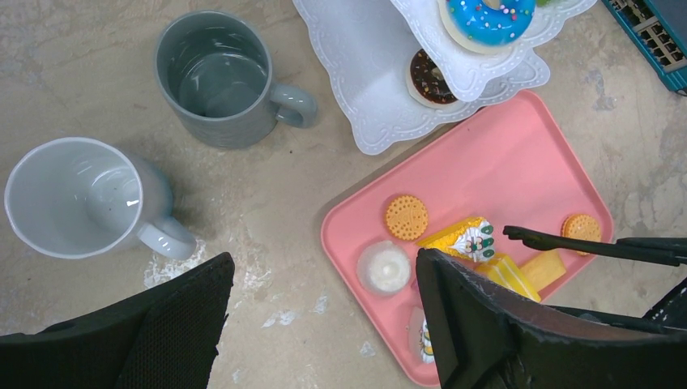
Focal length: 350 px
<question>Distance of the grey mug @ <215, 78> relative to pixel <478, 16>?</question>
<answer>0.246 m</answer>
<question>Estimate the real-world distance between the white mug @ <77, 194> and pixel <364, 56>.</question>
<answer>0.306 m</answer>
<question>Between the white mug @ <77, 194> and pixel <305, 17>, how much farther out is the latter?</question>
<answer>0.056 m</answer>
